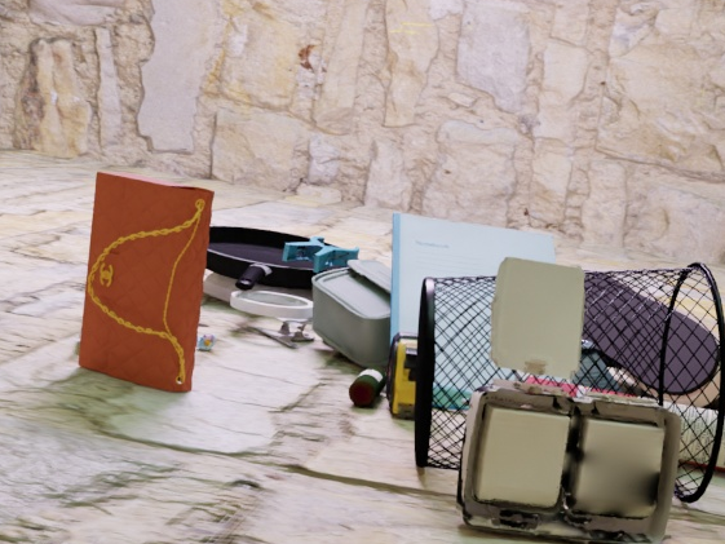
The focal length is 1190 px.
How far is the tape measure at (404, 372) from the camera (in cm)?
106.4
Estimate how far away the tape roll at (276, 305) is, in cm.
130.7
